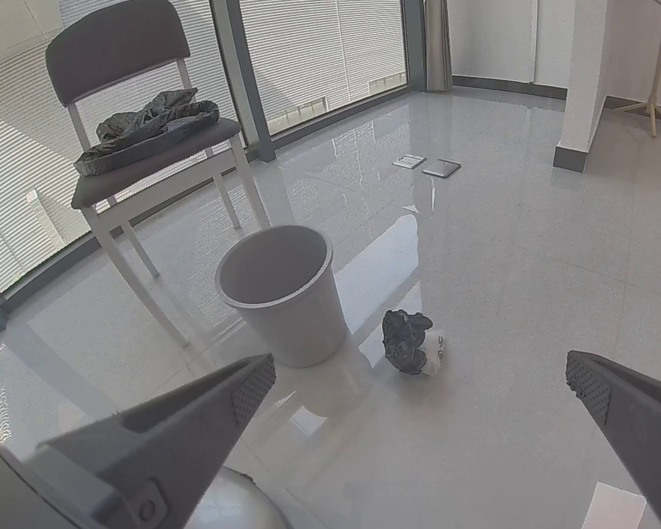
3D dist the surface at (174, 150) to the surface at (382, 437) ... 66.1 centimetres
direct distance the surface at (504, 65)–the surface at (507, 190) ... 164.5 centimetres
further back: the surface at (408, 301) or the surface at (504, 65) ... The surface at (504, 65)
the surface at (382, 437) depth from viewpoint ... 53.7 centimetres
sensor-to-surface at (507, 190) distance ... 96.4 centimetres
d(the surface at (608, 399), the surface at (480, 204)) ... 101.4 centimetres
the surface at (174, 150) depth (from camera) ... 57.5 centimetres
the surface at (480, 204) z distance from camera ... 94.3 centimetres
